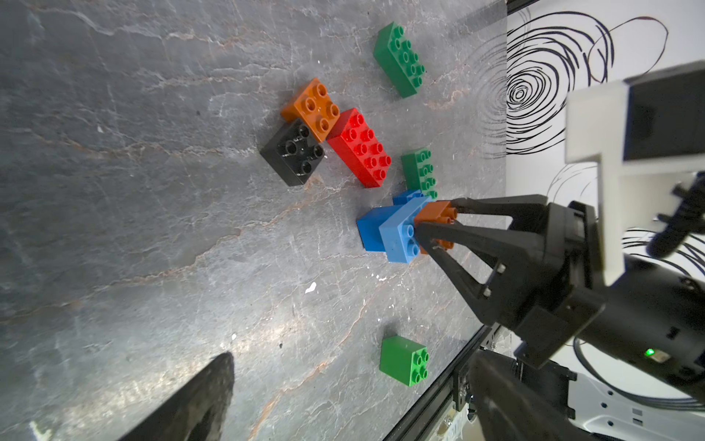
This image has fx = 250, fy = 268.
Q1. For a 1.9 centimeters opening, is the black square seen at (292, 152) narrow enough? Return a boolean.
A1. false

Q2. Depth to the orange brick seen at (312, 106), please.
A2. 17.6 centimeters

Q3. Tell me the distance from the viewpoint to the black square seen at (292, 152).
A3. 16.5 centimeters

